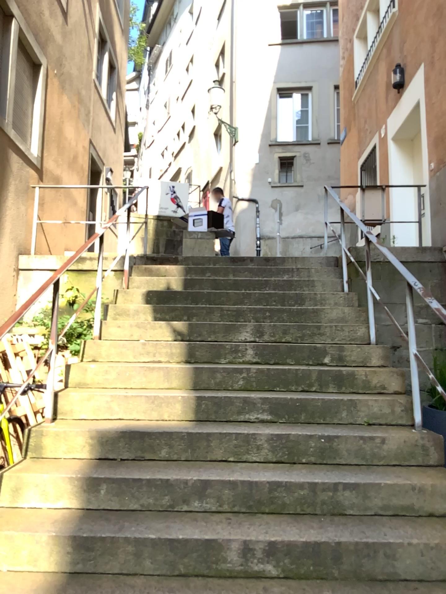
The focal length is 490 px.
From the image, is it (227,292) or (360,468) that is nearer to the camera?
(360,468)

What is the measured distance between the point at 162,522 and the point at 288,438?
92 cm

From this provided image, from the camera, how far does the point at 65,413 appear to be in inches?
122

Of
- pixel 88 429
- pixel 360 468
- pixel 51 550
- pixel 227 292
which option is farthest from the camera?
pixel 227 292

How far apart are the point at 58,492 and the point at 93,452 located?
0.32 meters

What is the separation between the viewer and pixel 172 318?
4.34 m

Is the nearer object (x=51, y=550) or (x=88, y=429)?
(x=51, y=550)

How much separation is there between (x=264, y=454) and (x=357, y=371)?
1.08m

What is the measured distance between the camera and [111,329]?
415 centimetres

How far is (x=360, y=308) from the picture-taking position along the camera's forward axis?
14.9 feet

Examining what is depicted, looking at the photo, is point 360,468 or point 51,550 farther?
point 360,468

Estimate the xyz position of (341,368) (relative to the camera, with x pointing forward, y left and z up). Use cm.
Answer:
(353, -84, -53)

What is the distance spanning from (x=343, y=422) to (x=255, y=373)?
2.34 ft

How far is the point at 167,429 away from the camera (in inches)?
116

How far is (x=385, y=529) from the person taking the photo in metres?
2.27

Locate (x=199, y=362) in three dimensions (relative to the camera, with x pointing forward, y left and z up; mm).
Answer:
(3613, 177, -489)

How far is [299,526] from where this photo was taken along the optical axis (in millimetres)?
2281

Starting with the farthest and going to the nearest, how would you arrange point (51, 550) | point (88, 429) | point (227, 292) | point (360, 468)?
1. point (227, 292)
2. point (88, 429)
3. point (360, 468)
4. point (51, 550)

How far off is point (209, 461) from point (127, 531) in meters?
0.65

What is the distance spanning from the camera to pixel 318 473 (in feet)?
8.61

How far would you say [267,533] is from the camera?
220 centimetres

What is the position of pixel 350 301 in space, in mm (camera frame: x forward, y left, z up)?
(4719, -1213, -61)

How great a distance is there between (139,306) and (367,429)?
2.43 m
